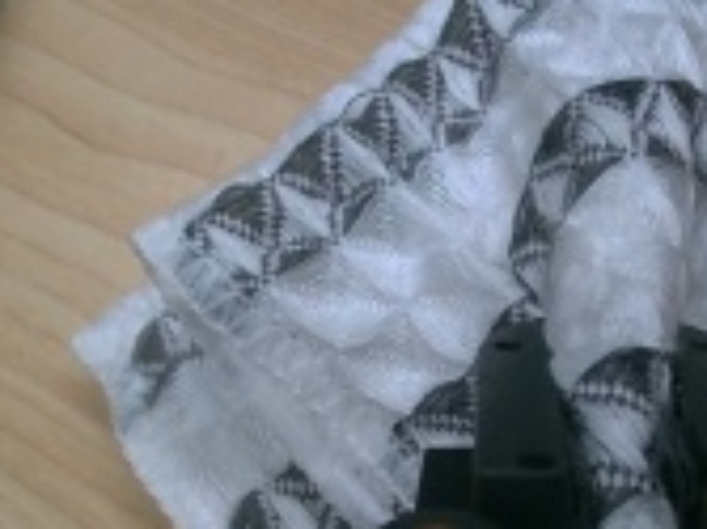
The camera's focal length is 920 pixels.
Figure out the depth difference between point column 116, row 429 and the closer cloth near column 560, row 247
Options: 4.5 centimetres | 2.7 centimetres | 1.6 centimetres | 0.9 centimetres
2.7 centimetres
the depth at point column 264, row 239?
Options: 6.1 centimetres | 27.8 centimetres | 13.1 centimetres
13.1 centimetres
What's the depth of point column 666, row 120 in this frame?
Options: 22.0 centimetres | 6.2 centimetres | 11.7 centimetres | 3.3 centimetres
11.7 centimetres
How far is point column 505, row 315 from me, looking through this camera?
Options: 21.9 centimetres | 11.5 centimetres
11.5 centimetres
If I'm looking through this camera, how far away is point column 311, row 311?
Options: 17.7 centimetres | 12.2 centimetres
12.2 centimetres
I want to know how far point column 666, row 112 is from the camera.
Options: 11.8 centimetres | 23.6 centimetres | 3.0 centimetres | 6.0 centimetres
11.8 centimetres
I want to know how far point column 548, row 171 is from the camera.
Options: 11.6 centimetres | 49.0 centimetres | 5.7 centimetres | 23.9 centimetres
11.6 centimetres
